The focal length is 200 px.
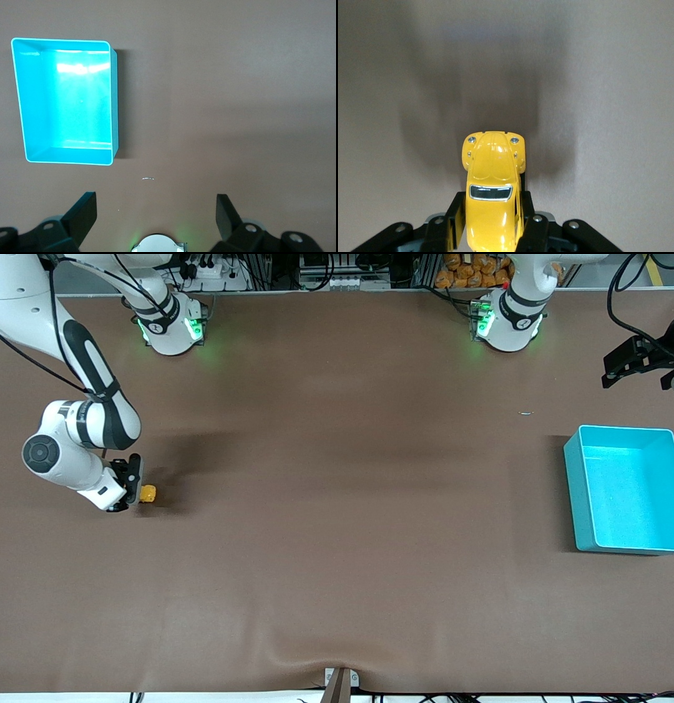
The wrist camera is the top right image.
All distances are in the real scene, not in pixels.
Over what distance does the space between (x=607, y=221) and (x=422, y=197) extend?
15.4cm

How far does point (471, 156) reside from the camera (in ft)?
0.44

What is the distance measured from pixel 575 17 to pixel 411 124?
0.15m

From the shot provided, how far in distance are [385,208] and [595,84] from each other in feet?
0.67

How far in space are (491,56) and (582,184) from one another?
4.69 inches

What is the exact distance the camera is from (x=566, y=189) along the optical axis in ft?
0.52

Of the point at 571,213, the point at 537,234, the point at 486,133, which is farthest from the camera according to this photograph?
the point at 571,213

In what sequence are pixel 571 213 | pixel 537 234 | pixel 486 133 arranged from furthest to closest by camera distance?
pixel 571 213 > pixel 486 133 > pixel 537 234

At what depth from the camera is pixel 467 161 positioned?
0.14m

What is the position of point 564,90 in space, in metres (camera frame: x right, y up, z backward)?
(0.042, 0.026, -0.148)

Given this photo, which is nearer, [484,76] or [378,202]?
[484,76]

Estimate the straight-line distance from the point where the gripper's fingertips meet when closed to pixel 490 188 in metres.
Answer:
0.04

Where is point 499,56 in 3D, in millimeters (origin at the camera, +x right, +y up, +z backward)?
(-6, 52, -149)

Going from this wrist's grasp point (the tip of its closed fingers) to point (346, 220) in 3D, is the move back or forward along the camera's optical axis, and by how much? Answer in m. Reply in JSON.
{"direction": "forward", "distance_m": 0.021}

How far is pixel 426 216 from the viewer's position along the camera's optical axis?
0.576ft

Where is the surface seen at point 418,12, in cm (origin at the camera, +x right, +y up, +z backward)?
(-6.6, 8.5, -14.9)

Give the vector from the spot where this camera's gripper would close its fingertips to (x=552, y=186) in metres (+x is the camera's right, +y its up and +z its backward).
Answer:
(0.046, 0.013, 0.004)

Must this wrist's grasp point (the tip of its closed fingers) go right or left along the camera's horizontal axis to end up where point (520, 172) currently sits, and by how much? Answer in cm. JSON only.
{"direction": "right", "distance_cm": 2.0}

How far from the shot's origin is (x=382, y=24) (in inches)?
6.03

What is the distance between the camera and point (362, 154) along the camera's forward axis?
0.17 meters

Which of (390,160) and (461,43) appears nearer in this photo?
(461,43)

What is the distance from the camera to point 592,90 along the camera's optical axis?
146mm

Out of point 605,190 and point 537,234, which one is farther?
point 605,190

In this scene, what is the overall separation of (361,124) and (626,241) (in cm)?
23.7

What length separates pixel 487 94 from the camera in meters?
0.15

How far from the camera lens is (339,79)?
16.3cm

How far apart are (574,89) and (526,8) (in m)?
0.07
